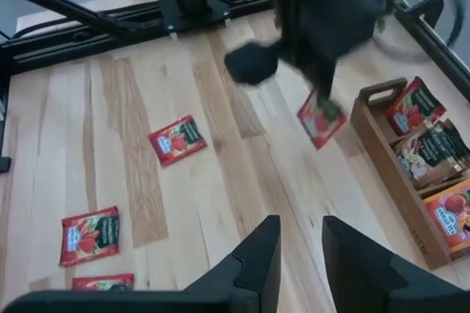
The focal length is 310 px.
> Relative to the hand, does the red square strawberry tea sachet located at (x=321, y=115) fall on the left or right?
Right.
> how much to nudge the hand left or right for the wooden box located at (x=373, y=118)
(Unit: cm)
Right: 12.6 centimeters.
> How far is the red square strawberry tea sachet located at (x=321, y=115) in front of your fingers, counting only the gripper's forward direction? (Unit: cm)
Around 30.1 centimeters.
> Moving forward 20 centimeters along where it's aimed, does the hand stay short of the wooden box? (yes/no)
Yes.
